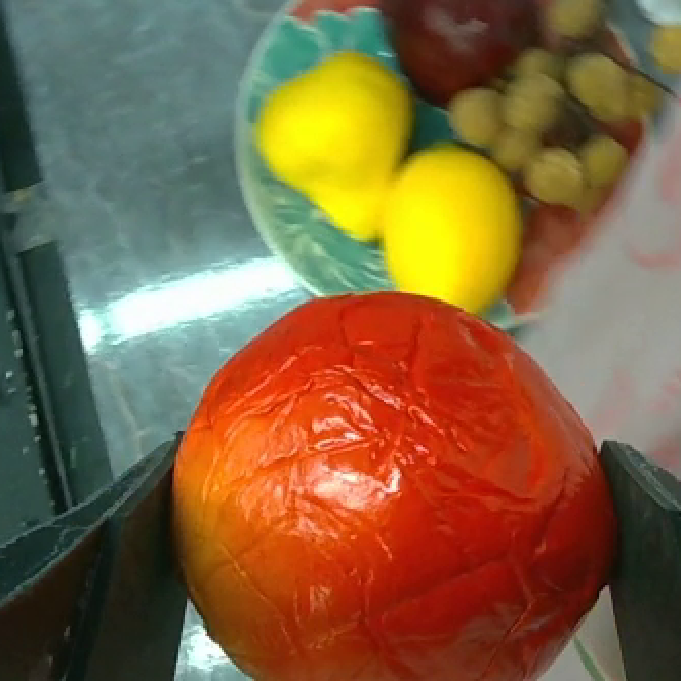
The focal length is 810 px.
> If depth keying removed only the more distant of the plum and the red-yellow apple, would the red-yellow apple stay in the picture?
yes
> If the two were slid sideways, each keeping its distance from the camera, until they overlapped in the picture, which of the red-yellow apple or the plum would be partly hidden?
the plum
